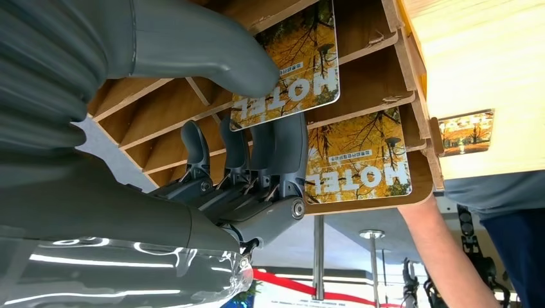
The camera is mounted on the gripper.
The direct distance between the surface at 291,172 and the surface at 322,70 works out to 4.9 centimeters.
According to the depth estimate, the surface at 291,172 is 13.1 centimeters from the camera.
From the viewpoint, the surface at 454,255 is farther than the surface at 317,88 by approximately 32.6 centimeters.
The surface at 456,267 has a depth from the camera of 43.2 centimeters.
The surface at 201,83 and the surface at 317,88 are 6.6 centimeters apart.
